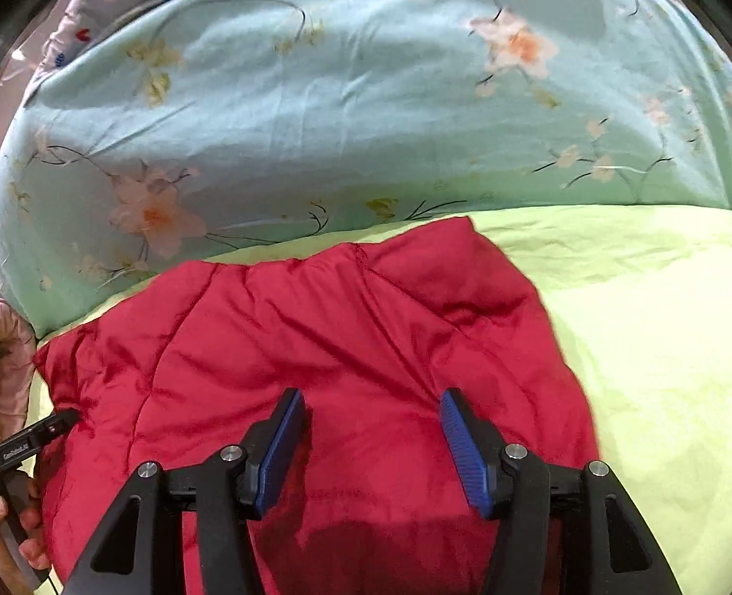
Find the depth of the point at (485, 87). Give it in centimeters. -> 15.8 centimeters from the camera.
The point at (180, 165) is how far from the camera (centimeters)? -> 17.7 centimeters or so.
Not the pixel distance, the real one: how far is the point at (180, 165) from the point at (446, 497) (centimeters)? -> Roughly 25.4 centimeters in a straight line.
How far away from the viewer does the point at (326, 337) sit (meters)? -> Around 0.128 meters.
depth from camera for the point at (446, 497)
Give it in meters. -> It's about 0.091 meters away.
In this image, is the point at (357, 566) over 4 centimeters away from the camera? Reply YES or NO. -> YES
